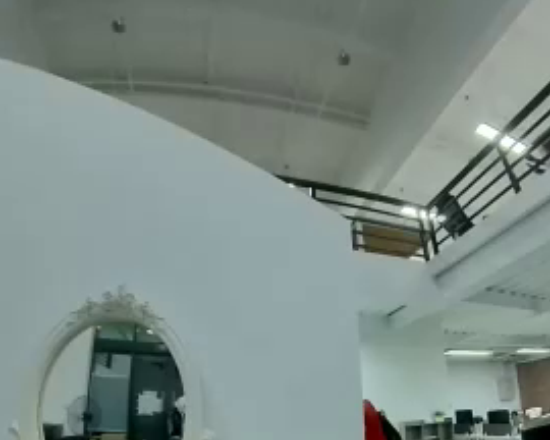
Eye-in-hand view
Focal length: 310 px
Question: Which one is closer to the lens, point (225, 104) or point (58, 221), in this image? Tell me briefly.
Answer: Point (58, 221).

Question: Which one is closer to the lens, point (477, 383) or point (390, 212), in this image? Tell me briefly.
Answer: Point (390, 212).

Question: Which one is closer to the lens, point (113, 216) or point (31, 434), in this image? Tell me briefly.
Answer: Point (31, 434).

